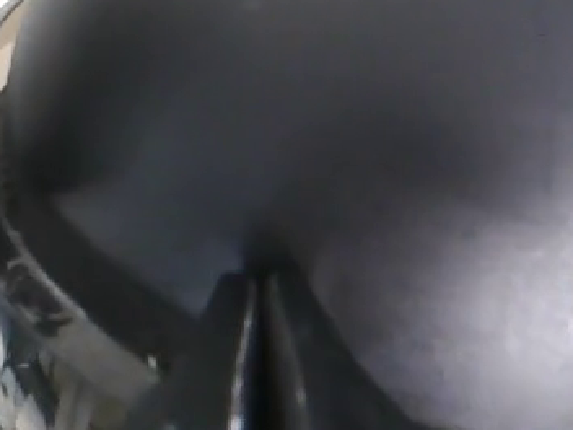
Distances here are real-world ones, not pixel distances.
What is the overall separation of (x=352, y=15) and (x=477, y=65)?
0.020 metres

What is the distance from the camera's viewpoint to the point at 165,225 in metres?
0.123

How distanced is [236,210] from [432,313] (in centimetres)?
3.2

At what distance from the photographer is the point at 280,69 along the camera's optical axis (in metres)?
0.117

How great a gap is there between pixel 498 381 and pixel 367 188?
0.036m

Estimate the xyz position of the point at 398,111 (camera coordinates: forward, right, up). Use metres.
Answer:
(0.115, 0.016, 0.015)

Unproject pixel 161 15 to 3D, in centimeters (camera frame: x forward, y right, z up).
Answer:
(12.2, -1.9, 3.1)

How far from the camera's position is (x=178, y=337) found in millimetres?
123

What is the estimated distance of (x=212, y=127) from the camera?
11.9 cm

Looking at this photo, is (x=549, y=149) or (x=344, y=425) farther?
(x=549, y=149)

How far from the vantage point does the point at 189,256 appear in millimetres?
122

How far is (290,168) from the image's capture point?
11.7cm

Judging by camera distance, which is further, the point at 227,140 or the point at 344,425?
the point at 227,140

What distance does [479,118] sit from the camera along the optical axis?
0.379 feet

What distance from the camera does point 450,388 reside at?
124mm

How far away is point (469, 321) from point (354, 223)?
0.022 metres

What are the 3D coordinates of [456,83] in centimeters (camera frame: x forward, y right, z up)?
(11.5, 2.5, 1.9)

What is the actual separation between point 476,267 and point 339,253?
20 mm

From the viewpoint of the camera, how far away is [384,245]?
4.64 inches

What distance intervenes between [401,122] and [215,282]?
0.036 metres
